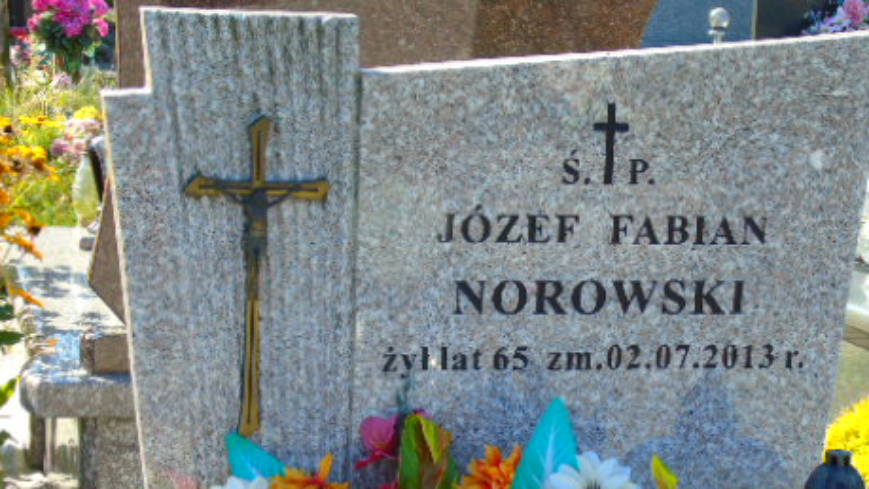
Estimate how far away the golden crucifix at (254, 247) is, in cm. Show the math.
Endpoints: (317, 177), (242, 435)
Actual size ≈ 27.7 cm
Size in pixels = √((317 − 242)² + (435 − 177)²) = 269 px
Focal length ≈ 2170 px
Depth = focal length × actual size / size in pixels = 2170 × 27.7 / 269 = 223.5 cm
